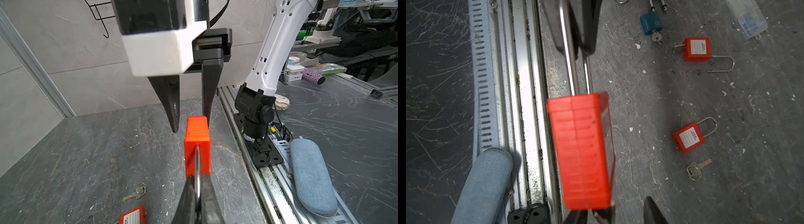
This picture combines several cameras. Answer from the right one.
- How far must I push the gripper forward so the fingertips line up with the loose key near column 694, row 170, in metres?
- 0.156 m
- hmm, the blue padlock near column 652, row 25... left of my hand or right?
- right
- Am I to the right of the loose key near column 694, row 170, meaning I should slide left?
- no
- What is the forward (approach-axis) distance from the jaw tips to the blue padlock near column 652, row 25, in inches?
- 11.4 in
